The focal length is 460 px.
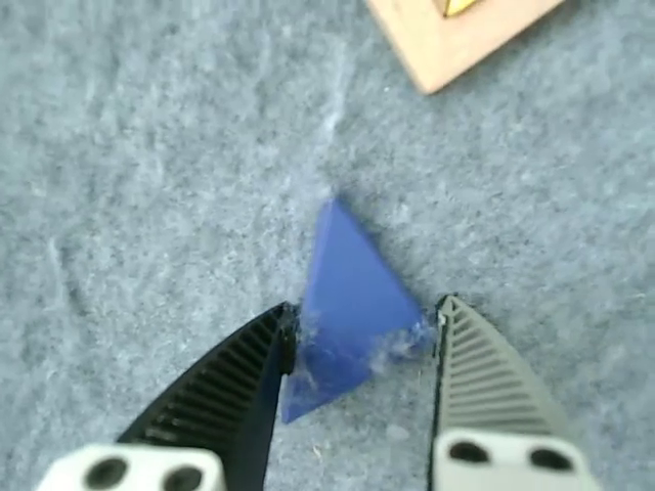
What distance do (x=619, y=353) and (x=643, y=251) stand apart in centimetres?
3.2

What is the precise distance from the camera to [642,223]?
0.385 ft

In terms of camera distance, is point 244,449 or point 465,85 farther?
point 465,85

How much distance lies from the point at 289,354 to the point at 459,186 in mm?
60

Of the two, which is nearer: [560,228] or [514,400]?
[514,400]

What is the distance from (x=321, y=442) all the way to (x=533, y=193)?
0.093 metres

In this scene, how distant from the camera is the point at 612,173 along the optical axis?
0.112m

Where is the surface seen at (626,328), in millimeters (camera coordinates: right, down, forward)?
(83, 23, 129)

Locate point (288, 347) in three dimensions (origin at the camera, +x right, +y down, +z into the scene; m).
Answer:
(-0.010, 0.026, 0.120)

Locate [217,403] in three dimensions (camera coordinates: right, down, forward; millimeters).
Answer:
(-21, 31, 91)

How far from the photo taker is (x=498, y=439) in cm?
7.6

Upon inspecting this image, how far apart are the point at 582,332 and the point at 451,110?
74mm

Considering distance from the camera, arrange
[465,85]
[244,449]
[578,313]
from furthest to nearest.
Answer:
[578,313] > [465,85] > [244,449]

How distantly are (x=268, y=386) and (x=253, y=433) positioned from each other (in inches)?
0.59

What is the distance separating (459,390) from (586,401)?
0.074m

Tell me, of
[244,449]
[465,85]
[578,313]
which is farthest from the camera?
[578,313]

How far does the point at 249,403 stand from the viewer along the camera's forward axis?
3.64 inches

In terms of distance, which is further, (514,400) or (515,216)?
(515,216)

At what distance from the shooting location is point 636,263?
12.2 cm

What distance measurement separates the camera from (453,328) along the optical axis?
108 mm

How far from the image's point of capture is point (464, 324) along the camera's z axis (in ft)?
0.357

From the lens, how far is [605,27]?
9.9cm

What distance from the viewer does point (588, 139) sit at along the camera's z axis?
10.9cm
